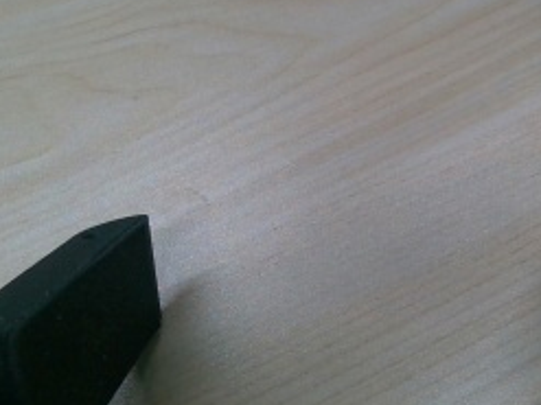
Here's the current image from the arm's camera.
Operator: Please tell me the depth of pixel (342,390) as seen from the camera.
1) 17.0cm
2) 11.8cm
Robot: 2
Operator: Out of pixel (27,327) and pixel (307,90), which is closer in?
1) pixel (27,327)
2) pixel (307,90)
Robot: 1
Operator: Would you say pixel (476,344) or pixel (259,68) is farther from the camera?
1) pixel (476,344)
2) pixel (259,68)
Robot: 2
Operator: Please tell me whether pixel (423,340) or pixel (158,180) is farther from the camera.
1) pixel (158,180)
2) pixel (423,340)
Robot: 1
